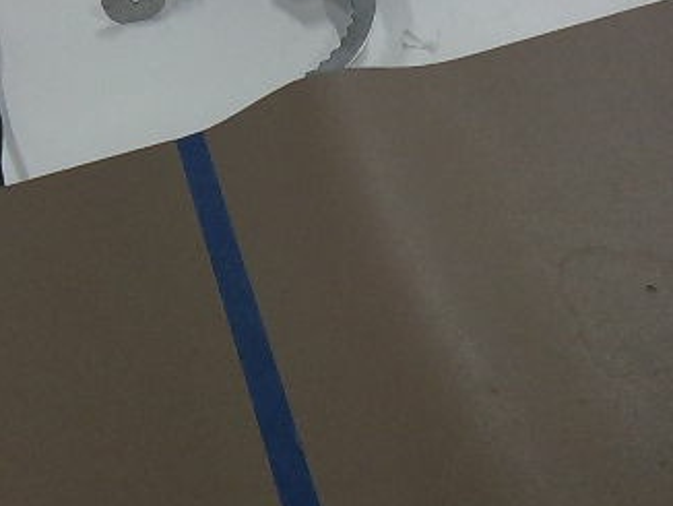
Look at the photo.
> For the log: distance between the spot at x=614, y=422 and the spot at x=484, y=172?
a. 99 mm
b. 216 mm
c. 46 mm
a.
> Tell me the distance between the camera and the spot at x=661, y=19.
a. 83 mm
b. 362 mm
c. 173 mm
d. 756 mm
b.
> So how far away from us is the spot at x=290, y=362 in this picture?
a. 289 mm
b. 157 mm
a.
